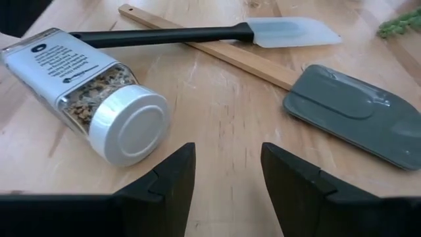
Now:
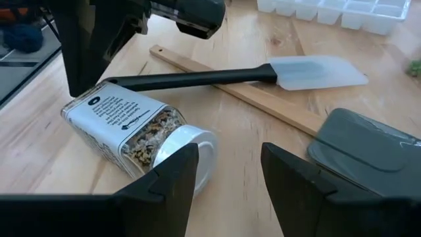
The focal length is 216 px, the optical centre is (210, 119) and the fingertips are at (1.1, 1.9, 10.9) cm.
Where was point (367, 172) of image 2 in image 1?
[337, 120]
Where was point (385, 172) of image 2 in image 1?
[354, 119]
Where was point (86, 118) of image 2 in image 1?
[25, 65]
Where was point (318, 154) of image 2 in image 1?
[292, 105]
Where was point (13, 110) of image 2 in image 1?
out of view
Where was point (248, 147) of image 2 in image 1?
[223, 102]
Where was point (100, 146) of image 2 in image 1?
[40, 98]
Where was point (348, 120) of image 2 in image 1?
[322, 75]
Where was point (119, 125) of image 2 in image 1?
[61, 77]
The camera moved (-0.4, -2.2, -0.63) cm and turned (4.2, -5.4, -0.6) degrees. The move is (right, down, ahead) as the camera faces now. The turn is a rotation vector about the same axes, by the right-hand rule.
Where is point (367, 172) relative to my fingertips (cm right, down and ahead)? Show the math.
Match in image 1: (337, 120)
Lens distortion: small
Corrected for the turn = (337, 120) rotated by (-4.2, 5.4, 0.6) degrees = (366, 138)
Disparity in y = 138 − 172 = -34 px
Pixels from centre = 138 − 119 = 19 px
Depth = (focal length × move down − pixels from centre × move ahead) / disparity = (216 × (-2.2) − 19 × (-0.63)) / (-34) = (-475.2 − (-11.97)) / (-34) = -463.23 / (-34) = 13.6 cm
Right of the camera ≈ 10.1 cm
Down from the camera ≈ 3.4 cm
From the fingertips = (right, down, depth) − fingertips = (10.1, 3.4, 13.6) − (1.1, 1.9, 10.9) = (9.0, 1.5, 2.7) cm
Between the fingers? no
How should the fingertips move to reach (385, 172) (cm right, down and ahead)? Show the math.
Match in image 1: (354, 119)
Lens distortion: small
Corrected for the turn = (354, 119) rotated by (-4.2, 5.4, 0.6) degrees = (386, 137)
Disparity in y = 137 − 172 = -35 px
Pixels from centre = 137 − 119 = 18 px
Depth = (focal length × move down − pixels from centre × move ahead) / disparity = (216 × (-2.2) − 18 × (-0.63)) / (-35) = (-475.2 − (-11.34)) / (-35) = -463.86 / (-35) = 13.3 cm
Right of the camera ≈ 11.0 cm
Down from the camera ≈ 3.3 cm
From the fingertips = (right, down, depth) − fingertips = (11.0, 3.3, 13.3) − (1.1, 1.9, 10.9) = (9.9, 1.4, 2.4) cm
Between the fingers? no
